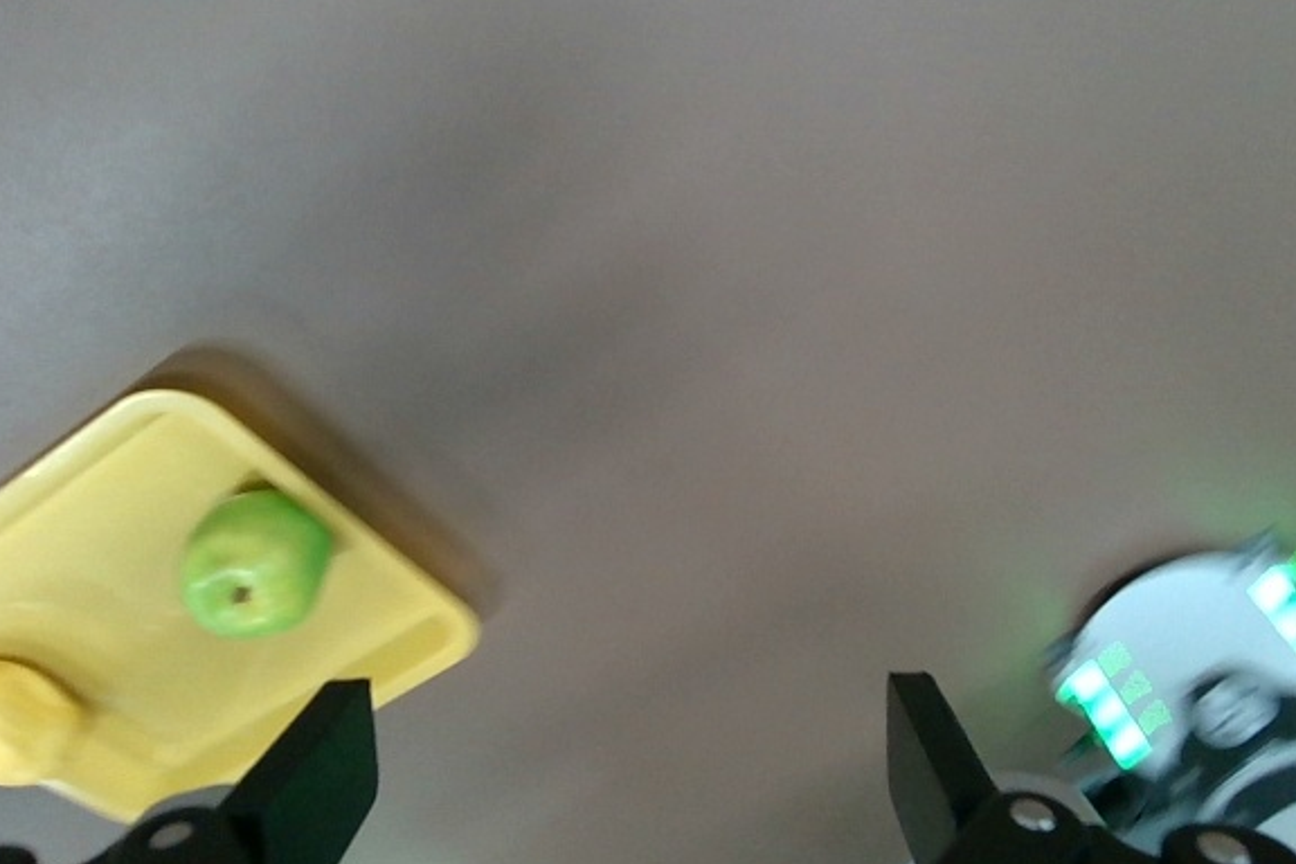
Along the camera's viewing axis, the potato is 546 millimeters out.
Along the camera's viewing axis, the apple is 479 millimeters out.
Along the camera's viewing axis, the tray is 598 millimeters out.
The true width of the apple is 79 millimeters.
